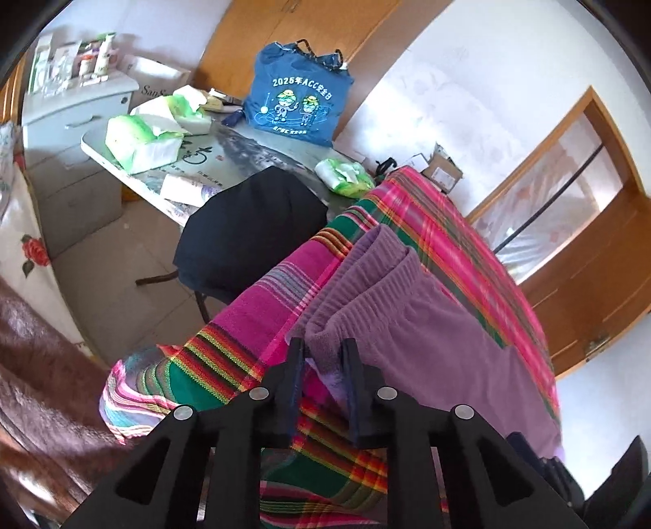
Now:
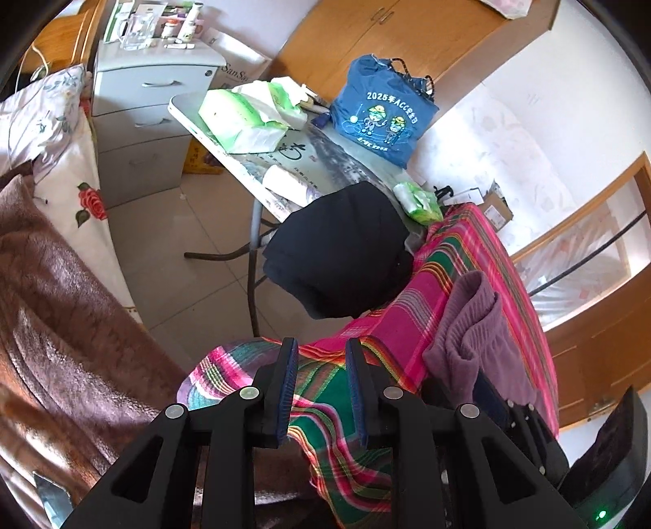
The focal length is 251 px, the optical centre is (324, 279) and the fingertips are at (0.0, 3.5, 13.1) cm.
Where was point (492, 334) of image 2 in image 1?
[403, 296]
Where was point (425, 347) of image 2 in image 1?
[291, 326]
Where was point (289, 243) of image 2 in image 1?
[192, 246]
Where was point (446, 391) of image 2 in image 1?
[319, 374]
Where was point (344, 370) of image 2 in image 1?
[175, 365]
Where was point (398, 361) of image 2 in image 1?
[247, 348]
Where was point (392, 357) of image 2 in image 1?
[238, 344]
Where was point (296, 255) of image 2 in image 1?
[200, 257]
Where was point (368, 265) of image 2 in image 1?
[277, 250]
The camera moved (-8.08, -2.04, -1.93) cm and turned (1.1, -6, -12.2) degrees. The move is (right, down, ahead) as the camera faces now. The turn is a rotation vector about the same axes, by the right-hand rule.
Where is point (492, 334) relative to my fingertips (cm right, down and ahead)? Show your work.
In image 1: (403, 296)
Lens distortion: too large to triangulate
Depth ≈ 18.6 cm
Right of the camera ≈ 15.1 cm
Down from the camera ≈ 4.9 cm
From the fingertips = (right, down, depth) − fingertips = (15.1, 4.9, 18.6) − (0.0, 3.5, 13.1) = (15.1, 1.4, 5.5) cm
Between the fingers? no
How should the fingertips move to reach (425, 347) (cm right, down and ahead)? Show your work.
In image 1: (291, 326)
Lens distortion: too large to triangulate
Depth ≈ 17.0 cm
Right of the camera ≈ 7.4 cm
Down from the camera ≈ 5.0 cm
From the fingertips = (right, down, depth) − fingertips = (7.4, 5.0, 17.0) − (0.0, 3.5, 13.1) = (7.4, 1.5, 3.9) cm
Between the fingers? no
